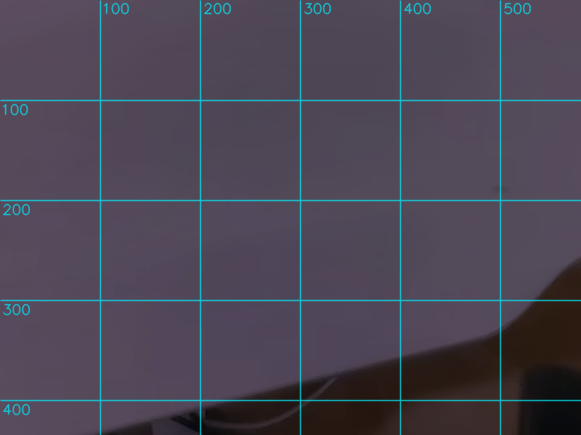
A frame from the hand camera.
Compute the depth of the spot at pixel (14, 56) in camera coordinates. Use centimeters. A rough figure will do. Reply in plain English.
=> That's 49cm.
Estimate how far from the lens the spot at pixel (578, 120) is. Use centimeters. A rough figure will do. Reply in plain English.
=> Roughly 46cm from the viewpoint.
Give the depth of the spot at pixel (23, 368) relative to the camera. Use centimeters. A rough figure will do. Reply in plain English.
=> Its depth is about 46cm.
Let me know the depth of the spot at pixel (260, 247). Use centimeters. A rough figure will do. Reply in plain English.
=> Estimated at 46cm.
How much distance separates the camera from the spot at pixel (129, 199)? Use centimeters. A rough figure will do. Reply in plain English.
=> 47cm from the camera.
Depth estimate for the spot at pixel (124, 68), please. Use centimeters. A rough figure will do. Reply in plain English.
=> It's roughly 48cm from the lens.
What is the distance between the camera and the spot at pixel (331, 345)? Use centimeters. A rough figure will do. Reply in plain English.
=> 45cm or so.
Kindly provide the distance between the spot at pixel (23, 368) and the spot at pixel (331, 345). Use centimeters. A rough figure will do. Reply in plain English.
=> It's about 13cm.
